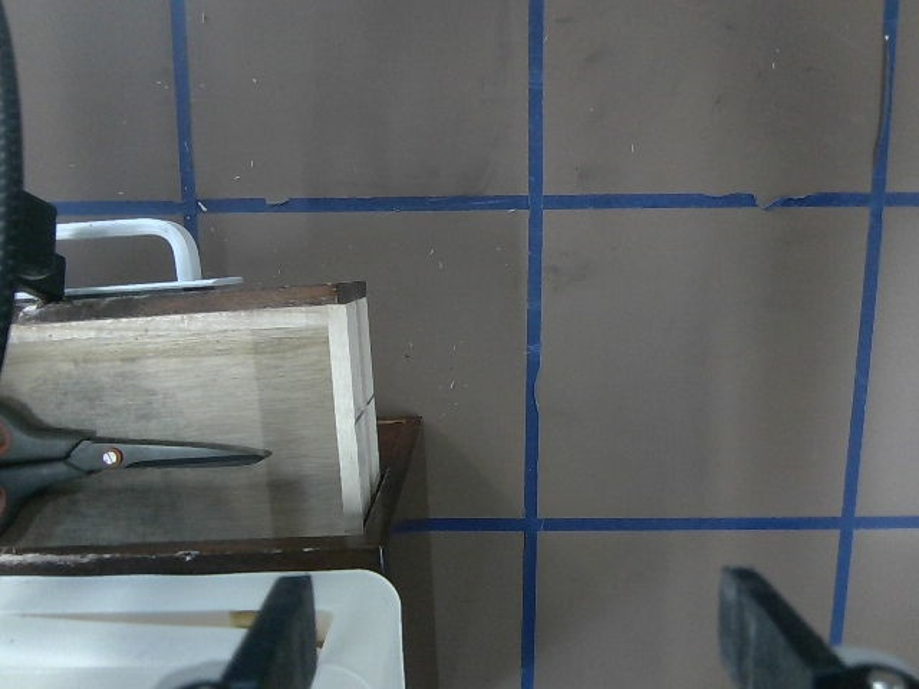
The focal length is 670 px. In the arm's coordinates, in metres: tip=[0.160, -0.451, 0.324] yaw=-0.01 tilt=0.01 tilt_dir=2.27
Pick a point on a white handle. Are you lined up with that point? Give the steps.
White handle: at (187, 257)
Spot straight below the gripper: (487, 383)
Gap right in the picture ≈ -0.200 m
Gap up in the picture ≈ 0.094 m
Picture right, in the arm's axes = (cos(yaw), sin(yaw)) = (cos(-0.01), sin(-0.01)) = (1.000, -0.010)
Picture up, in the arm's axes = (-sin(yaw), cos(yaw)) = (0.010, 1.000)
Move = gap right * picture right + gap up * picture up = -0.200 * (1.000, -0.010) + 0.094 * (0.010, 1.000) = (-0.199, 0.096) m
Target = tip + move = (0.160, -0.451) + (-0.199, 0.096) = (-0.039, -0.355) m
Length of the move = sqrt((-0.199)^2 + 0.096^2) = 0.221 m
Lined up (within 0.02 m)? 0.221 >= 0.02, so no
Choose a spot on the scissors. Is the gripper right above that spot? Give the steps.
Scissors: at (39, 455)
Spot straight below the gripper: (487, 383)
Gap right in the picture ≈ -0.203 m
Gap up in the picture ≈ 0.000 m
Picture right, in the arm's axes = (cos(yaw), sin(yaw)) = (cos(-0.01), sin(-0.01)) = (1.000, -0.010)
Picture up, in the arm's axes = (-sin(yaw), cos(yaw)) = (0.010, 1.000)
Move = gap right * picture right + gap up * picture up = -0.203 * (1.000, -0.010) + 0.000 * (0.010, 1.000) = (-0.203, 0.002) m
Target = tip + move = (0.160, -0.451) + (-0.203, 0.002) = (-0.043, -0.449) m
Length of the move = sqrt((-0.203)^2 + 0.002^2) = 0.203 m
Lined up (within 0.02 m)? 0.203 >= 0.02, so no
